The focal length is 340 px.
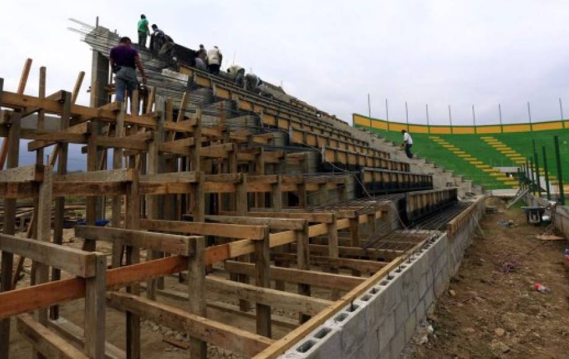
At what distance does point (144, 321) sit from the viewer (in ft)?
14.4

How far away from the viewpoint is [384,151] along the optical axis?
17923mm

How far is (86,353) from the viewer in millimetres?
2184

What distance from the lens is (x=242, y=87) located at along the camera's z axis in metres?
17.4

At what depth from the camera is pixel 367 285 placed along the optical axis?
3053 millimetres

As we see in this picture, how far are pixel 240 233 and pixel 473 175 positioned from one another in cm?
2543

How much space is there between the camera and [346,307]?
8.59 ft

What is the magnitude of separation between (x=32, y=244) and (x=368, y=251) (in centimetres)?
374

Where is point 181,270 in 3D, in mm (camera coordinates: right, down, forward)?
(-804, 708, 2660)

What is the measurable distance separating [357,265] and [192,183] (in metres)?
2.17

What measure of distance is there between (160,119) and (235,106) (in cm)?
427

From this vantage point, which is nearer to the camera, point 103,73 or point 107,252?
point 107,252

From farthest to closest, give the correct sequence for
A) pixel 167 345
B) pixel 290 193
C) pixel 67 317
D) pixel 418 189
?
pixel 418 189, pixel 290 193, pixel 67 317, pixel 167 345

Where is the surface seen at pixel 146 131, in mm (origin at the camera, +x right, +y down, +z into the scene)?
(-2581, -903, 6292)

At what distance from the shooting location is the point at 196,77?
1091 cm

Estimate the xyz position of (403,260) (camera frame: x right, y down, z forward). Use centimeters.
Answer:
(138, 94, 398)

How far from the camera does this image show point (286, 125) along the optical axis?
1056 centimetres

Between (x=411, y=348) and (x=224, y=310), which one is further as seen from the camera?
(x=224, y=310)

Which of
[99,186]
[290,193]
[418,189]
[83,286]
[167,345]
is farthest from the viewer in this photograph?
[418,189]

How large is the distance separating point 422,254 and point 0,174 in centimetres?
448

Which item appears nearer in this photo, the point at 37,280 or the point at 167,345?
the point at 37,280

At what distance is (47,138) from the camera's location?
4.04m

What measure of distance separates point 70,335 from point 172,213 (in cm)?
272
